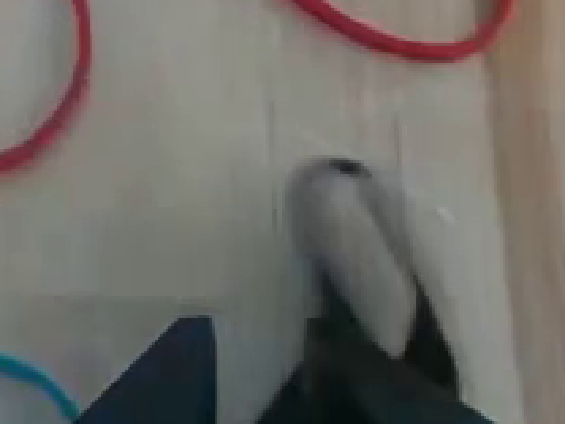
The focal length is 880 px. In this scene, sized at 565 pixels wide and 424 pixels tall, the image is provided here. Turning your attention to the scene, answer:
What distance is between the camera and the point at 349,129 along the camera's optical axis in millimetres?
142

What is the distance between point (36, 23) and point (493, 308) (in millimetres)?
83

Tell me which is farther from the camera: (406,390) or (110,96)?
(110,96)

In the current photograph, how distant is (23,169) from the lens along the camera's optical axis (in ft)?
0.425

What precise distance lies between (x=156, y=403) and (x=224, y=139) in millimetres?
65

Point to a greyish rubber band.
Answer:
(349,235)

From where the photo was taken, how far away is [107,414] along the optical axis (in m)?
0.076

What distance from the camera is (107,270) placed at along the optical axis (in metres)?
0.127

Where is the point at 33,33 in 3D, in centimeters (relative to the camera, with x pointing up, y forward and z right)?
(2.8, 13.7, -4.0)

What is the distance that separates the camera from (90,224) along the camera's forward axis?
12.9 cm

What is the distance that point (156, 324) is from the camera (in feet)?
0.411

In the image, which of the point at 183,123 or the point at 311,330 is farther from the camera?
the point at 183,123

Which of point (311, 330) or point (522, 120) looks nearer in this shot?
point (311, 330)

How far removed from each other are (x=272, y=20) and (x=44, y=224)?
50 millimetres

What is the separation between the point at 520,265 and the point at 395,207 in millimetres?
21

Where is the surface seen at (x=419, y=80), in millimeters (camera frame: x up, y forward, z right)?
(21, 147, 22)

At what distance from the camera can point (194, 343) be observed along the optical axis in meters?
0.096

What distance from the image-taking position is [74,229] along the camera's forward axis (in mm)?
128
